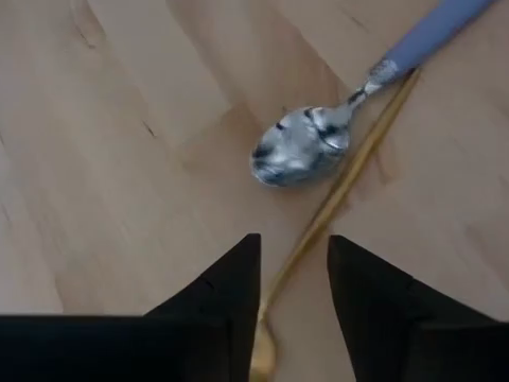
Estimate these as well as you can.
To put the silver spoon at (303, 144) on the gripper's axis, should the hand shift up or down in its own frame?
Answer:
up
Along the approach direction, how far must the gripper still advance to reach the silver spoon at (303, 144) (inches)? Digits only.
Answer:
2.2
